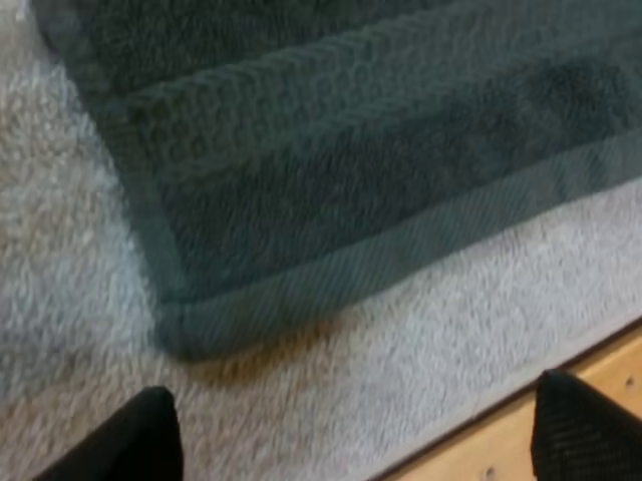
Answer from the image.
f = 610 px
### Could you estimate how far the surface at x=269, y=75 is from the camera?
16.6 centimeters.

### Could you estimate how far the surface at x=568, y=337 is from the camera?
22.5 centimeters.

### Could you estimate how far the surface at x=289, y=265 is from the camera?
17.5 centimeters.

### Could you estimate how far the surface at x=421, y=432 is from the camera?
20.4 centimeters.

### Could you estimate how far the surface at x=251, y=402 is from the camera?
17.7 centimeters.

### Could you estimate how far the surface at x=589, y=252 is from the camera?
22.3 centimeters.

